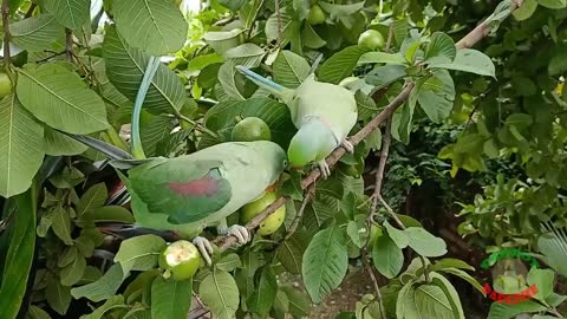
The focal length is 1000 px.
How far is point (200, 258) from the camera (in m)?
1.227
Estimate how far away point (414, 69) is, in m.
1.461
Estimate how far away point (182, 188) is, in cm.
121.9
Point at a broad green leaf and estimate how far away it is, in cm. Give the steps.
Position in the image: (60, 99)
Edges: (18, 72), (108, 127)
Apparent span = √((108 − 18)² + (127 − 72)²) = 105 px
Real span ≈ 13.9 cm
Distance from the camera = focal length × real span / apparent span = 1000 × 13.9 / 105 = 132.4 cm
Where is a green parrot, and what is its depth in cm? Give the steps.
Position in the image: (203, 188)
Edges: (132, 210), (286, 163)
Apparent span = √((286 − 132)² + (210 − 163)²) = 161 px
Real span ≈ 19.7 cm
Distance from the camera = focal length × real span / apparent span = 1000 × 19.7 / 161 = 122.4 cm
